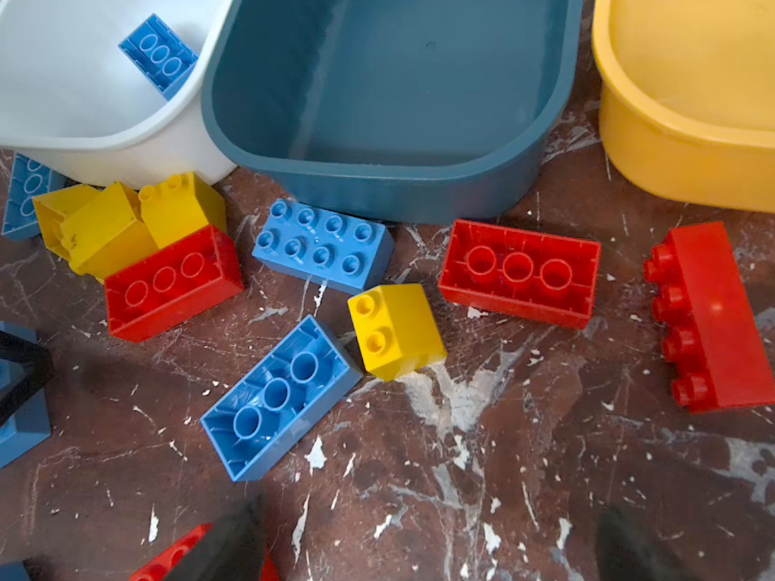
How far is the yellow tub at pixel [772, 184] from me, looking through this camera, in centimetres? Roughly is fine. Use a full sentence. From the viewpoint of this photo, the yellow tub at pixel [772, 184] is 17 centimetres away.
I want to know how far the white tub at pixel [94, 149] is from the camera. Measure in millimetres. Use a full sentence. The z-distance from the camera to the white tub at pixel [94, 149] is 220 millimetres.
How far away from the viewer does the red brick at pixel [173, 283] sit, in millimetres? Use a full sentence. From where the picture was taken, the red brick at pixel [173, 283] is about 230 millimetres away.
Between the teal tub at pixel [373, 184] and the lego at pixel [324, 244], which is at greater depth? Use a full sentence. Between the teal tub at pixel [373, 184] and the lego at pixel [324, 244], the more distant from the lens is the lego.
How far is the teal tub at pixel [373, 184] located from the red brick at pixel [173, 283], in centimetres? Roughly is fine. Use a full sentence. The real-world distance between the teal tub at pixel [373, 184] and the red brick at pixel [173, 283] is approximately 12 centimetres.
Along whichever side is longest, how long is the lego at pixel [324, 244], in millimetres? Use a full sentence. From one end to the other, the lego at pixel [324, 244] is roughly 69 millimetres.
